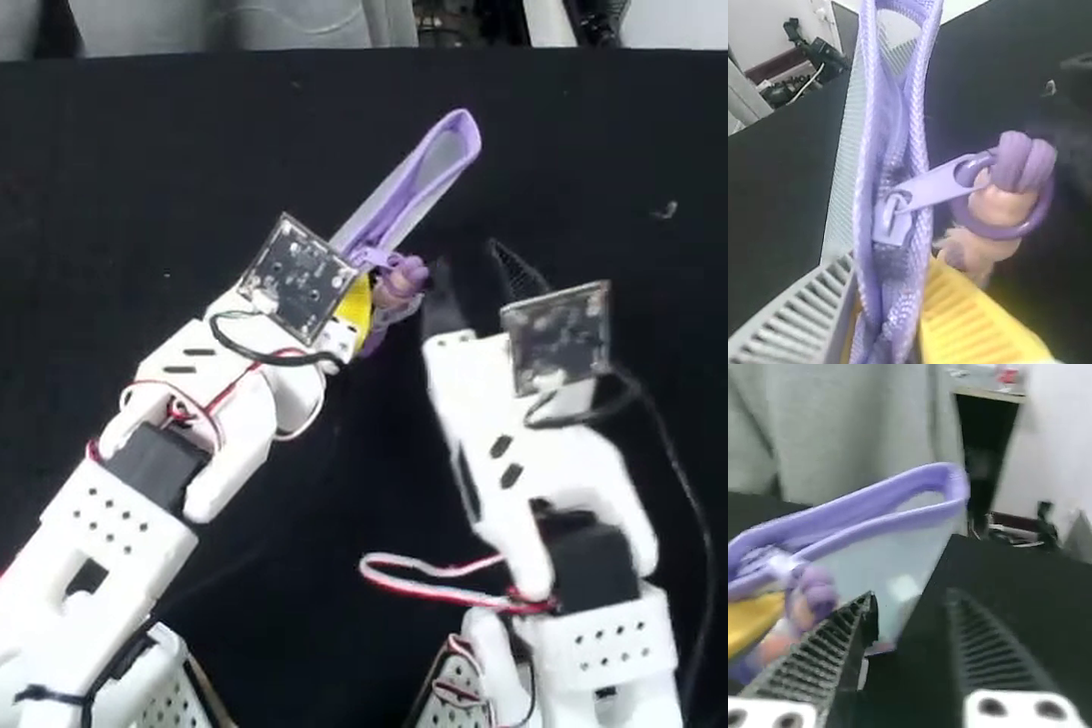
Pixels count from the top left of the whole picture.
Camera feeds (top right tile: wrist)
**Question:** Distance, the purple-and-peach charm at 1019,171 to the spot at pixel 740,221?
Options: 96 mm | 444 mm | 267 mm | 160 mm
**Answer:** 267 mm

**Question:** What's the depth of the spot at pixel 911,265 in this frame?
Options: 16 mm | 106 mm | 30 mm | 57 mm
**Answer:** 106 mm

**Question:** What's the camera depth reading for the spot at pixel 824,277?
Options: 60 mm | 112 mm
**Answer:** 112 mm

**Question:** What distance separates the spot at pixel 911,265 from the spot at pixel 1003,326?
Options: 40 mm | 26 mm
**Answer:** 26 mm

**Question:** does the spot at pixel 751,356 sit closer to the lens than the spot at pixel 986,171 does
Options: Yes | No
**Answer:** Yes

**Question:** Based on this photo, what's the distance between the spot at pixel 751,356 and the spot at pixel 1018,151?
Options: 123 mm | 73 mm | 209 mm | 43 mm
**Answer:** 73 mm

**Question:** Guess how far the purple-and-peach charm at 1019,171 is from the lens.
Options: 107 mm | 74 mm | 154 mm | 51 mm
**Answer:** 107 mm

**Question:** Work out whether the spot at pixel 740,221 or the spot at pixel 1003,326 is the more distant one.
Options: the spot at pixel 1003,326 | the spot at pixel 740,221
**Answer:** the spot at pixel 740,221

